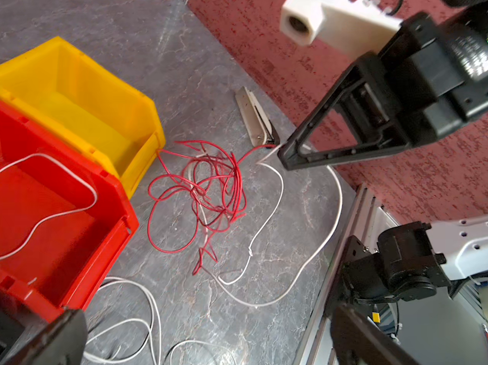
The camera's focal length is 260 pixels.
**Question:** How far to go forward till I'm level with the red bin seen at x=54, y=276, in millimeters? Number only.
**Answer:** 126

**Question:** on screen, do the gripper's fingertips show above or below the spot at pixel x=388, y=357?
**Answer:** above

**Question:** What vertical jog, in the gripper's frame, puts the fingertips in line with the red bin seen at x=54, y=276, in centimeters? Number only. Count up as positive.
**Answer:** -11.6

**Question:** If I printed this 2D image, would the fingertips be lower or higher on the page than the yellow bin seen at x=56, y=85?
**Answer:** lower

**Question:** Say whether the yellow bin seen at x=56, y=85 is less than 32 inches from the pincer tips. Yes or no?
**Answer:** yes

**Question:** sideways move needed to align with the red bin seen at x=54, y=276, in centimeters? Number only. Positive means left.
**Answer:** 15.5

